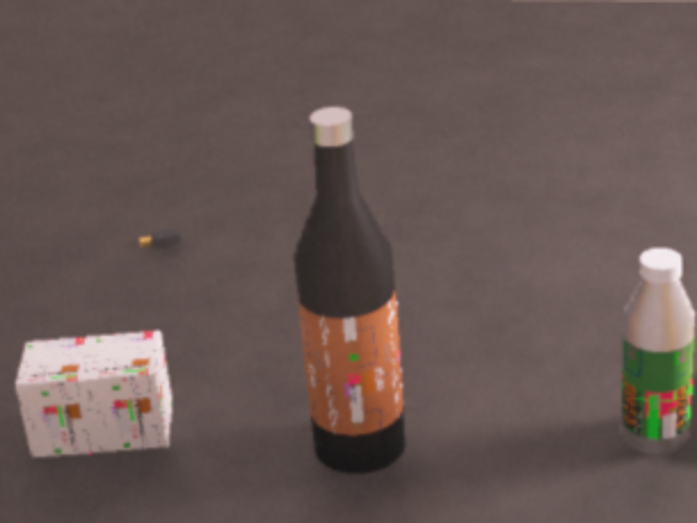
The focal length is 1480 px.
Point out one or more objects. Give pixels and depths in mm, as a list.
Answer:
- bottle (657, 357): 1142 mm
- box (94, 393): 1213 mm

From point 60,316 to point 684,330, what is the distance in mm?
617

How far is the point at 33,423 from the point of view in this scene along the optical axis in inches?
48.23

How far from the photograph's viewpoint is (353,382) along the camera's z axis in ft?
3.767

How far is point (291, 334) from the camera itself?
54.26 inches

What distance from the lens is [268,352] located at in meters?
1.355

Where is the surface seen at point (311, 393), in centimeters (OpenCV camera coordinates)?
(-2.9, 10.6, 117.9)

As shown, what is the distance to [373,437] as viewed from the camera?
1178 millimetres

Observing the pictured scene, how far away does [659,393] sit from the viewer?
1.159 m

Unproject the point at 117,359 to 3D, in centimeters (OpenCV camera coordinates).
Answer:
(-19.3, 8.2, 122.5)

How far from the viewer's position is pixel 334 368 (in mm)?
1144

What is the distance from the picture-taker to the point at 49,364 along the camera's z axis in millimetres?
1227
